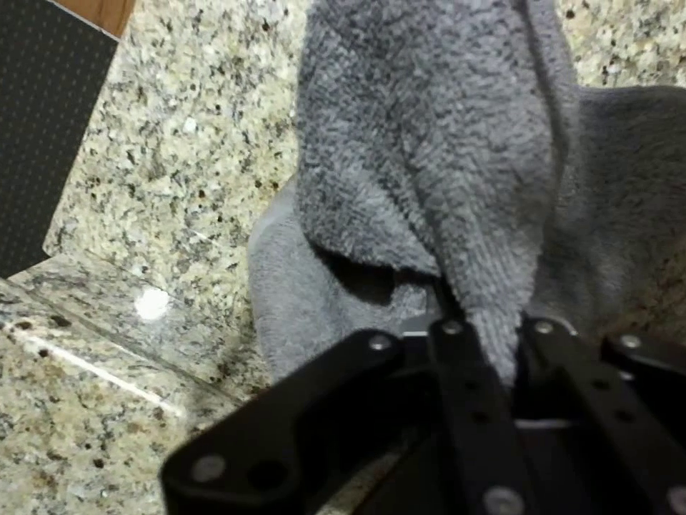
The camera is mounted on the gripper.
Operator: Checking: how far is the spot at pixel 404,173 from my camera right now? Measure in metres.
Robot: Approx. 0.145 m
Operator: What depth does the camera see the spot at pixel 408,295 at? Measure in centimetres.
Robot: Approx. 15.8 cm
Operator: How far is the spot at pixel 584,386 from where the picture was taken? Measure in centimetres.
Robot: Approx. 9.6 cm
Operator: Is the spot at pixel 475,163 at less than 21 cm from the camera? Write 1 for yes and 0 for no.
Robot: 1
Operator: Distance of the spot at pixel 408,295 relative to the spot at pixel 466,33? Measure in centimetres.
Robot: Approx. 7.4 cm
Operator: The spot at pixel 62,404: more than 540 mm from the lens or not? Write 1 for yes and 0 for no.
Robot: 0
